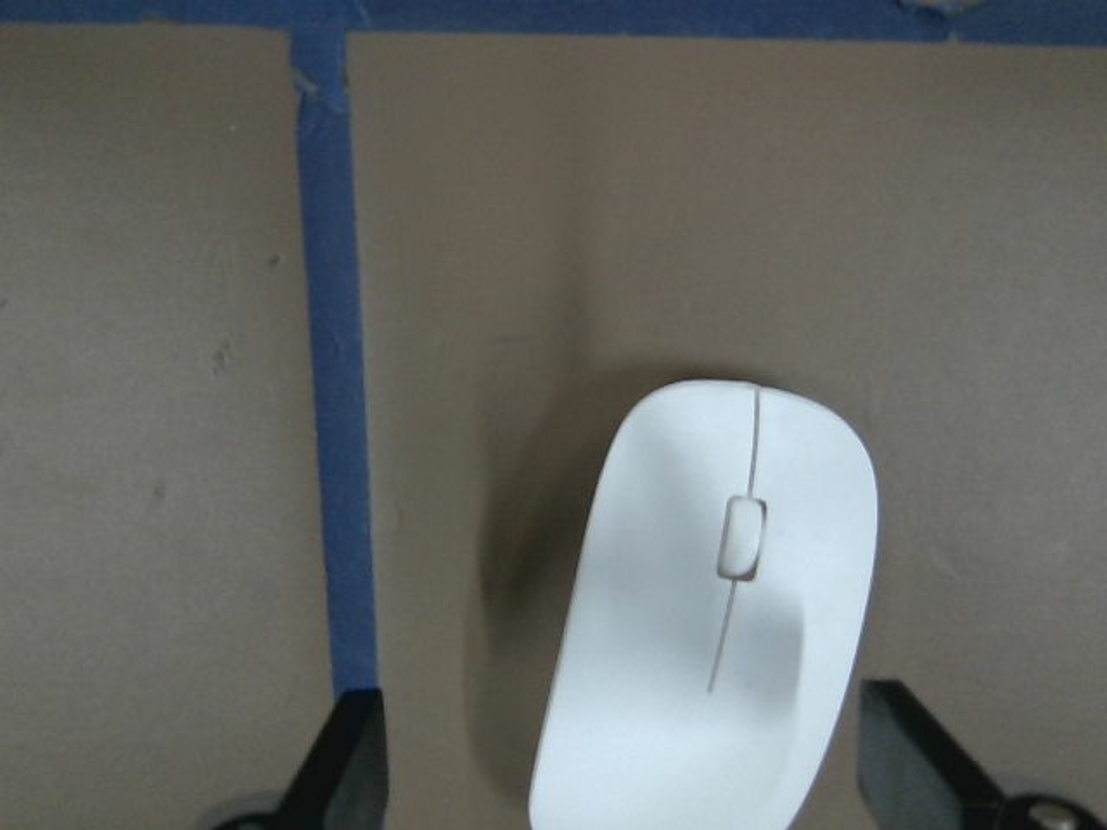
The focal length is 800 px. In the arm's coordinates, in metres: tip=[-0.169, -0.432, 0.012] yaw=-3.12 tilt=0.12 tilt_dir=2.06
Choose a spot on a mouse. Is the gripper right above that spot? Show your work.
Mouse: at (716, 621)
Where the gripper would land: (616, 704)
Offset right in the image ≈ 0.019 m
Offset up in the image ≈ 0.018 m
Image right, in the arm's axes = (cos(yaw), sin(yaw)) = (cos(-3.12), sin(-3.12)) = (-1.000, -0.022)
Image up, in the arm's axes = (-sin(yaw), cos(yaw)) = (0.022, -1.000)
Move = offset right · image right + offset up · image up = 0.019 · (-1.000, -0.022) + 0.018 · (0.022, -1.000) = (-0.019, -0.018) m
Goal = tip + move = (-0.169, -0.432) + (-0.019, -0.018) = (-0.188, -0.450) m
Distance to move = √((-0.019)² + (-0.018)²) = 0.026 m
Lined up (within 0.02 m)? 0.026 ≥ 0.02, so no
